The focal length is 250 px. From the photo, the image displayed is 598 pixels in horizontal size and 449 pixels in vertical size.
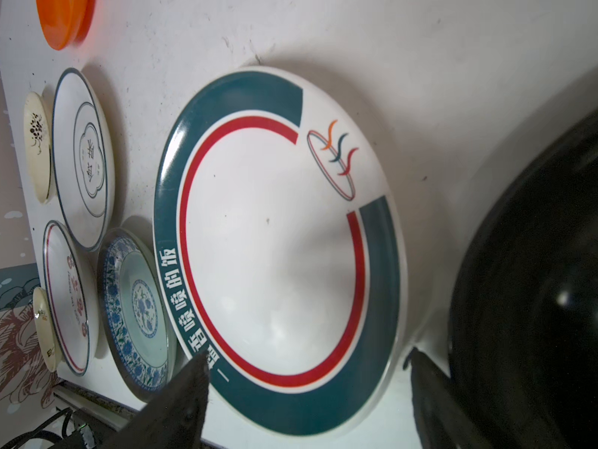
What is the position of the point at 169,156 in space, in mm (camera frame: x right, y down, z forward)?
(-85, -42, 170)

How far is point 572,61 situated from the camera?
0.07 m

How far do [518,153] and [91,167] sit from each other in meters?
0.38

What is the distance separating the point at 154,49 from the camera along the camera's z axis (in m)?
0.20

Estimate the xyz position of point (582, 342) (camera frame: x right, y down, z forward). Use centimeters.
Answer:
(8.3, 3.2, 7.0)

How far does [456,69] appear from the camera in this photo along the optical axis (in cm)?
8.5

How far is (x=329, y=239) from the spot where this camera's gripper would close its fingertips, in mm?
51

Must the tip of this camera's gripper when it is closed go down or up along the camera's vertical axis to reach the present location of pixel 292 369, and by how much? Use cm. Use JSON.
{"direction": "down", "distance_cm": 2.5}

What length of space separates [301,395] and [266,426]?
30 mm

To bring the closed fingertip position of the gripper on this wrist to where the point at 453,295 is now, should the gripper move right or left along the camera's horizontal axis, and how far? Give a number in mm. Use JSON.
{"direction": "right", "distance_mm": 49}

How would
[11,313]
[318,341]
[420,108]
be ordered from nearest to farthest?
[420,108] → [318,341] → [11,313]

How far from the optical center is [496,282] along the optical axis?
0.251 ft

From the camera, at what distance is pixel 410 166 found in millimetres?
98

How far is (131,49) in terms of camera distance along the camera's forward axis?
0.23 meters

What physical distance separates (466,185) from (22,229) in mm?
906

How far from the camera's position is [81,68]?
0.985 ft

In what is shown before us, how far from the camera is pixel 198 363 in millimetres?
88

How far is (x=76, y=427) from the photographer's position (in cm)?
45.5

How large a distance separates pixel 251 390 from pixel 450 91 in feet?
0.57

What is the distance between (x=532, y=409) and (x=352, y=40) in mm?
140

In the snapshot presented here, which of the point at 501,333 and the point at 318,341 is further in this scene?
the point at 318,341

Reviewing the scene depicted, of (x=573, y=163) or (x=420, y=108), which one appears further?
(x=420, y=108)

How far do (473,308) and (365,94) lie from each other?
0.09 meters

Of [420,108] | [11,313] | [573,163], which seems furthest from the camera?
[11,313]

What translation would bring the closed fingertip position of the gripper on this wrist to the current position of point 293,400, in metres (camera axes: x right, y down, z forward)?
(-0.007, 0.039, 0.041)

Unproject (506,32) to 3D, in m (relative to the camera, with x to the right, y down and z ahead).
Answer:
(0.066, -0.057, 0.076)

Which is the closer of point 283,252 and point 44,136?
point 283,252
